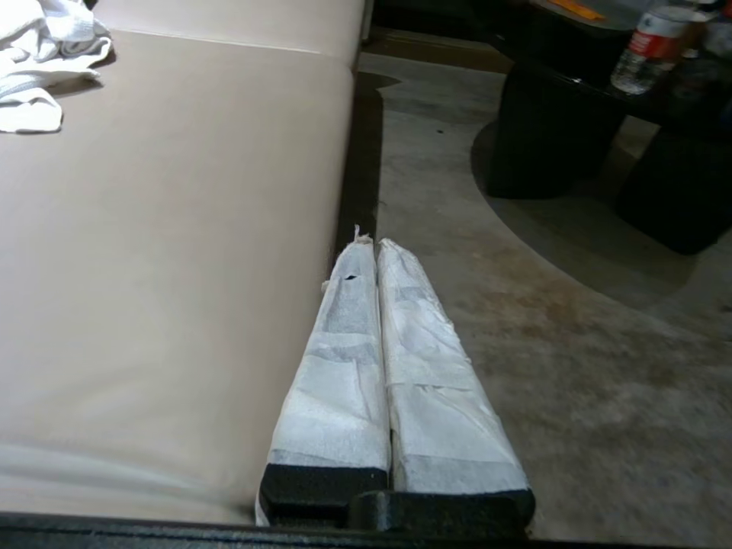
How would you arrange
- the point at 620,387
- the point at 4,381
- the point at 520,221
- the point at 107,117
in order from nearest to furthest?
1. the point at 4,381
2. the point at 107,117
3. the point at 620,387
4. the point at 520,221

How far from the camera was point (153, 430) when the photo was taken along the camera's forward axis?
31.2 centimetres

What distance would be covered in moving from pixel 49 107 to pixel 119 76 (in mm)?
127

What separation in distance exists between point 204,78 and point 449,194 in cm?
81.5

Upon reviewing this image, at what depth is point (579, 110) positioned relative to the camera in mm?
1151

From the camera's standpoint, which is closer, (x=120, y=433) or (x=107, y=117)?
(x=120, y=433)

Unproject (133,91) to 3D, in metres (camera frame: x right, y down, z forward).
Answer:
(-0.299, -0.235, 0.611)

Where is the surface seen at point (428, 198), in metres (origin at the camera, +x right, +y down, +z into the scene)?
(0.162, -0.200, 1.323)

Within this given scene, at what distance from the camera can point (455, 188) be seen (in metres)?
1.37

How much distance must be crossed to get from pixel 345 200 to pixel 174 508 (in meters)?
1.03

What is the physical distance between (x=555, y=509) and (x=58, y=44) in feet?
3.21

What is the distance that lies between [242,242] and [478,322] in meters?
0.68

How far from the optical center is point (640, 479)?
83.5 cm

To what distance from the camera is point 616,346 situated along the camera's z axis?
41.00 inches

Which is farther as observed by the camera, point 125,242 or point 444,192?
point 444,192

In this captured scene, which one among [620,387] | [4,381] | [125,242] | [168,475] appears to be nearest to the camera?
[168,475]

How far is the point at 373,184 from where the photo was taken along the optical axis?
1.33 meters

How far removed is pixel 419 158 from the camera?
1.47 metres

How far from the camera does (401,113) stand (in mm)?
1656

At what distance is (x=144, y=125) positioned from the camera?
0.56 meters

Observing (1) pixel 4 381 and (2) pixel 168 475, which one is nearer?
(2) pixel 168 475

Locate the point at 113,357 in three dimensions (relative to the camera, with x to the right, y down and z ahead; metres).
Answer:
(-0.184, 0.061, 0.344)

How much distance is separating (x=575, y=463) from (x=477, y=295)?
380mm
